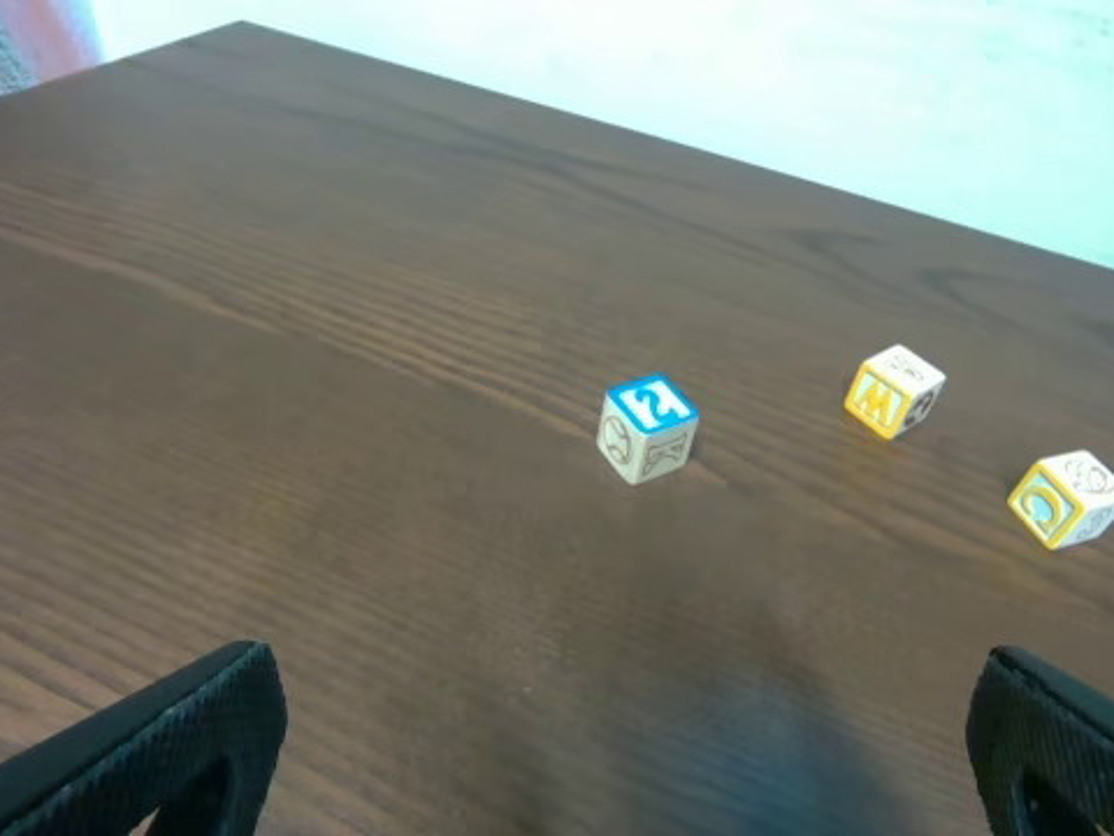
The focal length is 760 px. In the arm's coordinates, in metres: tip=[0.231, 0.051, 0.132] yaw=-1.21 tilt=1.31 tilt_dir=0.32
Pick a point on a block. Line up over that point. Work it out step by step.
Block: at (648, 416)
Going straight down, the gripper lands: below the picture
Error right in the picture ~ 0.028 m
Error up in the picture ~ 0.180 m
Picture right, in the arm's axes = (cos(yaw), sin(yaw)) = (cos(-1.21), sin(-1.21)) = (0.353, -0.936)
Picture up, in the arm's axes = (-sin(yaw), cos(yaw)) = (0.936, 0.353)
Move = error right * picture right + error up * picture up = 0.028 * (0.353, -0.936) + 0.180 * (0.936, 0.353) = (0.178, 0.037) m
Target = tip + move = (0.231, 0.051) + (0.178, 0.037) = (0.409, 0.088) m
Length of the move = sqrt(0.178**2 + 0.037**2) = 0.182 m
Lined up before the move (within 0.02 m)? 0.182 >= 0.02, so no
